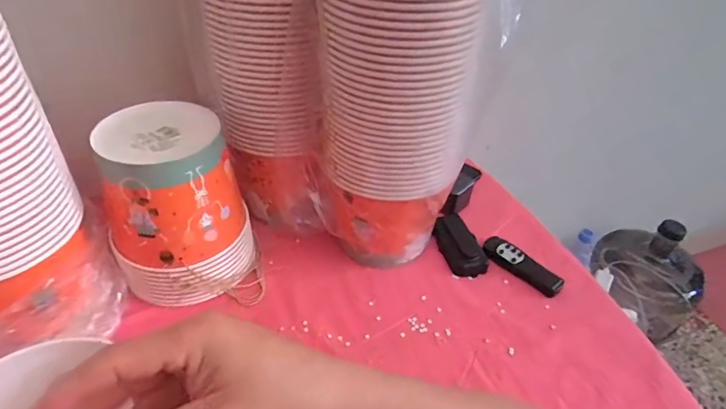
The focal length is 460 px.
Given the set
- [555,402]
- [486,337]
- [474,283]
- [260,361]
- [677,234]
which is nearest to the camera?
[260,361]

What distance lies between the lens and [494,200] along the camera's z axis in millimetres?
747

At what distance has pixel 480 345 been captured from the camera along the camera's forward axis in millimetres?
543

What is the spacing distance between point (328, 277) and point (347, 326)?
8.0cm

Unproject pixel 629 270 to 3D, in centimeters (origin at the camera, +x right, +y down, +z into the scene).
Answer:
(72.1, 17.9, 124.2)

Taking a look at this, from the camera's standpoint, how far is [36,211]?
44.3 centimetres

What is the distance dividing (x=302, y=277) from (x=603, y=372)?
0.374 meters

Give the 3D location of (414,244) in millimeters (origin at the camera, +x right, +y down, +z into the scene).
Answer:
(67, 52, 600)

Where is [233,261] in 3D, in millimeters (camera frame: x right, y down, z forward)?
(-161, 70, 569)

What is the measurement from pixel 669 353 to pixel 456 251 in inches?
50.31

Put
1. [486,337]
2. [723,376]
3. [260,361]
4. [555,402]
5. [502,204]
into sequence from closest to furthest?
[260,361]
[555,402]
[486,337]
[502,204]
[723,376]

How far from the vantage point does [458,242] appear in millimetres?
653

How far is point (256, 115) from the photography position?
540mm

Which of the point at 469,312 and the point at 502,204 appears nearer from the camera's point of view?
the point at 469,312

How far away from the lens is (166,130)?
0.511m

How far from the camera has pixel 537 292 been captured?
60.6 centimetres

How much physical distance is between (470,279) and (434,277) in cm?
4.7

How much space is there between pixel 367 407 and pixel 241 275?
0.360 metres

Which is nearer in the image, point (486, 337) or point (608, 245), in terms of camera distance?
point (486, 337)

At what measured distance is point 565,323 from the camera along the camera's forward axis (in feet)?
1.845

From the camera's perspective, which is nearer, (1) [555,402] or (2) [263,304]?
(1) [555,402]

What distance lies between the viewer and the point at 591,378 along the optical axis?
0.515 meters

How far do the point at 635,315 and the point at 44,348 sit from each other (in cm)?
123.4
